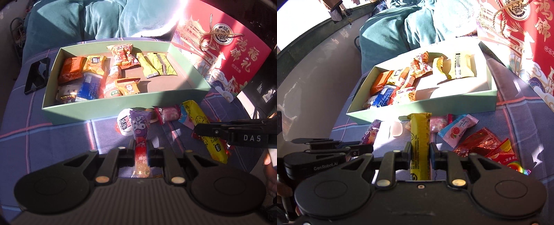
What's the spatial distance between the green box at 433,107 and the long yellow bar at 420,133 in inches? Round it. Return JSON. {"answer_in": 5}
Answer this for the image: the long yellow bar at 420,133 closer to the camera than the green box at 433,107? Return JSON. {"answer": true}
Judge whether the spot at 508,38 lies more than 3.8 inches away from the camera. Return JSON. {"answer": true}
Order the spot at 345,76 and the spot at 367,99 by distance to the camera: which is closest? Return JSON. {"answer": "spot at 367,99"}
